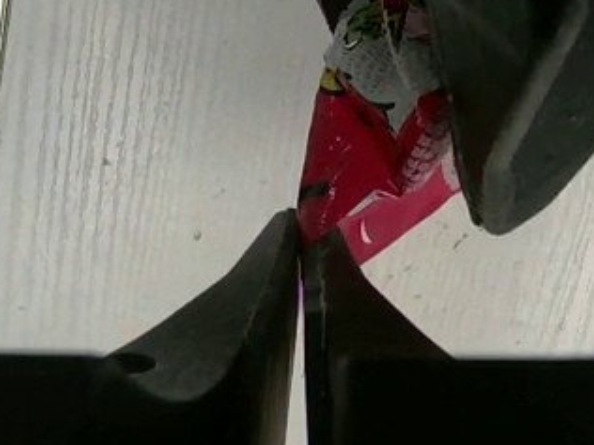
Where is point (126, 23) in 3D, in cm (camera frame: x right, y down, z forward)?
(-5.3, -6.2, 22.8)

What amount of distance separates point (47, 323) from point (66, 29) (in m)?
0.10

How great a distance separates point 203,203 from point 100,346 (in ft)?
0.20

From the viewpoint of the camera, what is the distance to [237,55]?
230 mm

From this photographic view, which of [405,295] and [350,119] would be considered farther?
[405,295]

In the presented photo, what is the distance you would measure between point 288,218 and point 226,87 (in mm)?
106

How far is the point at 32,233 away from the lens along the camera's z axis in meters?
0.24

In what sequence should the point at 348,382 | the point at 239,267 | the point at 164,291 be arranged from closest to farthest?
1. the point at 348,382
2. the point at 239,267
3. the point at 164,291

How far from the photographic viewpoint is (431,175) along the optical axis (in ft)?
0.43

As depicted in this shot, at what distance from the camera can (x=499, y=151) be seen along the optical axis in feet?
0.32

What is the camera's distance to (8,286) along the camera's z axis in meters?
0.25

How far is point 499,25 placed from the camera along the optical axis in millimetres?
71

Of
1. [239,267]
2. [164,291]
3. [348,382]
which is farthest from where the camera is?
[164,291]

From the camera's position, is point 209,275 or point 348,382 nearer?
point 348,382

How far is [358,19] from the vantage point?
0.390 ft

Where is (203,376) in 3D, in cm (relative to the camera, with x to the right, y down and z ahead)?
(-0.9, 1.4, 7.1)

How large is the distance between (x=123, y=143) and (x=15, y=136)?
1.33 inches

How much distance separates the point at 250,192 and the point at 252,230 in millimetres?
13

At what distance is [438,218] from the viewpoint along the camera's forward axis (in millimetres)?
244

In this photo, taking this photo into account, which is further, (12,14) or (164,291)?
(164,291)

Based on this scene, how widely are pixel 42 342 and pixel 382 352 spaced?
7.84 inches

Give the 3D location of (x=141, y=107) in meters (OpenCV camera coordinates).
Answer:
(-0.049, -0.037, 0.235)

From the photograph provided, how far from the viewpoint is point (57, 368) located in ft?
0.11
